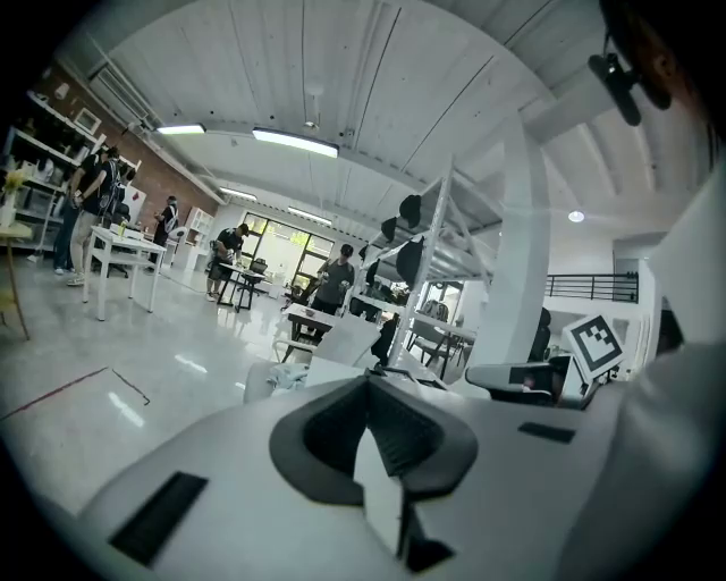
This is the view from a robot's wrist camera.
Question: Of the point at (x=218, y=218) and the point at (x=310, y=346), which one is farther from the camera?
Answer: The point at (x=218, y=218) is the farther one.

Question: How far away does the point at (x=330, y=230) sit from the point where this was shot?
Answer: Around 4.2 m.

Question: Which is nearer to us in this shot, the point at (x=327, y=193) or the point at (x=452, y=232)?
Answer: The point at (x=452, y=232) is closer to the camera.

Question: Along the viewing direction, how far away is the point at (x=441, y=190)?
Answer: Roughly 0.8 m.

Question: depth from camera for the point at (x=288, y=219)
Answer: Roughly 4.0 m from the viewpoint.

